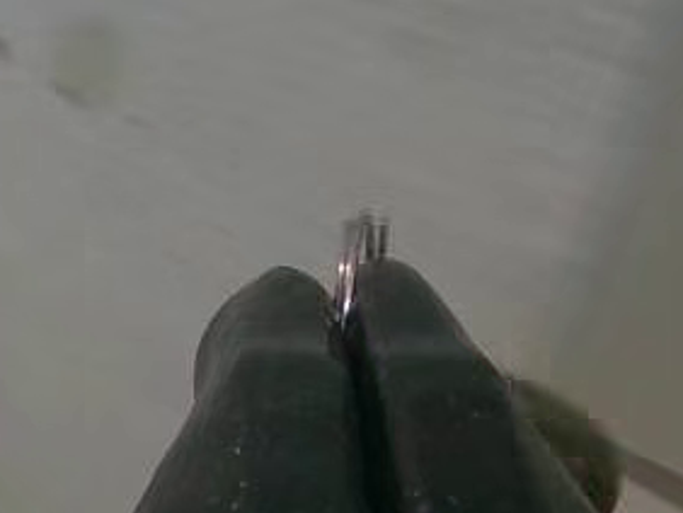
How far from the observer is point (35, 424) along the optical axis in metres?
0.300

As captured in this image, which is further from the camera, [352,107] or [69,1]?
[69,1]

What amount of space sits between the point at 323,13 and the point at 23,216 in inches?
4.94

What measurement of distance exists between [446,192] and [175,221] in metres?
0.079

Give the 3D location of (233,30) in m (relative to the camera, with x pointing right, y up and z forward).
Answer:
(-0.025, 0.052, 0.221)

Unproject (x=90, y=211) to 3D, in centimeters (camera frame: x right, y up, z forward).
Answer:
(-6.9, 1.3, 26.4)

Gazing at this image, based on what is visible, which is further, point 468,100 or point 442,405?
point 468,100

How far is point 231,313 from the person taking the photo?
90 millimetres

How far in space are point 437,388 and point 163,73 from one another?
18.1cm

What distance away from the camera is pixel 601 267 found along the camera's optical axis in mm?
180

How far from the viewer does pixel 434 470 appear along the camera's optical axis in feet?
0.215

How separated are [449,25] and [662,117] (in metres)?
0.044

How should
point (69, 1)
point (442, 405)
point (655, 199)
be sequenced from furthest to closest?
point (69, 1), point (655, 199), point (442, 405)

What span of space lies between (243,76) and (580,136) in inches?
3.16

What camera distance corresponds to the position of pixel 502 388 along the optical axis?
76 mm

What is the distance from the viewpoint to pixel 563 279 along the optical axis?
18.5cm

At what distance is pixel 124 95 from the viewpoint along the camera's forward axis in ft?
0.809

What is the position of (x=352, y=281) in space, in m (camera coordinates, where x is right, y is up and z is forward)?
(0.001, -0.002, 0.098)

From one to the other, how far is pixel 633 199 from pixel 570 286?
0.020 metres

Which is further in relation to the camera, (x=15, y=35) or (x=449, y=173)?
(x=15, y=35)

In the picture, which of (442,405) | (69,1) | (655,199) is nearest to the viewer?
(442,405)

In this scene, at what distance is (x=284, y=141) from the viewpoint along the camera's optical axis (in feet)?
0.717

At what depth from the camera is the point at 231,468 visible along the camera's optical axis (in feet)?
0.212
